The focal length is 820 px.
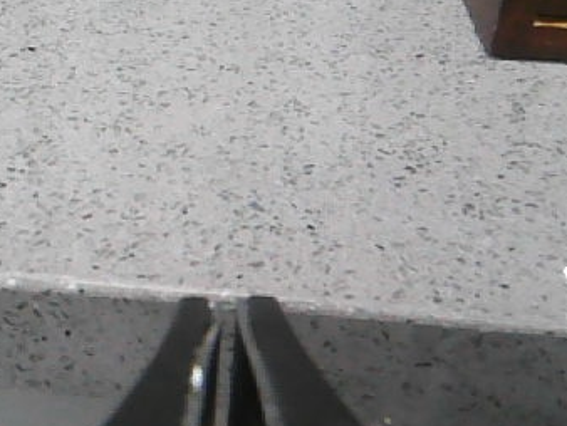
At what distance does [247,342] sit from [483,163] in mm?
147

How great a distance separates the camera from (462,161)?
23.1cm

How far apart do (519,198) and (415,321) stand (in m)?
0.052

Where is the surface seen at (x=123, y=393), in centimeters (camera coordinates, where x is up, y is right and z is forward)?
(-4.4, -4.0, 21.0)

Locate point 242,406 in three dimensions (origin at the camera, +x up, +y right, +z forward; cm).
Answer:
(-2.2, -0.5, 9.8)

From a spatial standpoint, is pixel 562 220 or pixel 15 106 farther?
pixel 15 106

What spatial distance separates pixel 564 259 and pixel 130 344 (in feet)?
0.347

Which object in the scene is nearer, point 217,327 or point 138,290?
point 217,327

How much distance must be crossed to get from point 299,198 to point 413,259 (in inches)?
1.31

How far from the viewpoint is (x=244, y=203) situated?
8.45 inches

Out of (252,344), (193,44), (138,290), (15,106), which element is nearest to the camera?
(252,344)

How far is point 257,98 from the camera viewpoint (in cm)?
24.9

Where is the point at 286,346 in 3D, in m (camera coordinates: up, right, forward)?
(-0.015, 0.000, 0.097)

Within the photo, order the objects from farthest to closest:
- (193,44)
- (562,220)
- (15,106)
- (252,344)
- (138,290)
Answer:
(193,44), (15,106), (562,220), (138,290), (252,344)

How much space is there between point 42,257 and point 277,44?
11.7 centimetres

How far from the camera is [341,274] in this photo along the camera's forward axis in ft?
0.653

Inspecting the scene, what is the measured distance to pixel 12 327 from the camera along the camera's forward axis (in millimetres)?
198

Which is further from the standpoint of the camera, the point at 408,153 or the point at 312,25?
the point at 312,25

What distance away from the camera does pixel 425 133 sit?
0.240 meters

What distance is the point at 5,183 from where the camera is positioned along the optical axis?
0.215 meters

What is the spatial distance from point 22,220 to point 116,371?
44mm

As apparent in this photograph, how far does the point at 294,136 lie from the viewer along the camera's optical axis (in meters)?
0.236

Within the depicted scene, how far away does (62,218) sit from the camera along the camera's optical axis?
207mm
